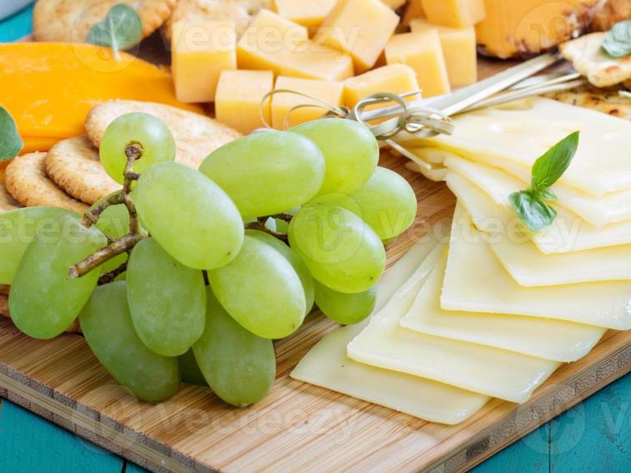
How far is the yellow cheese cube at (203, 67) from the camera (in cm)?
96.0
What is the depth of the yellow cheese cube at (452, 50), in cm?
98.3
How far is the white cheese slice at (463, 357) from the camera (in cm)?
85.5
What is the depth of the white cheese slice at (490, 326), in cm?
86.0
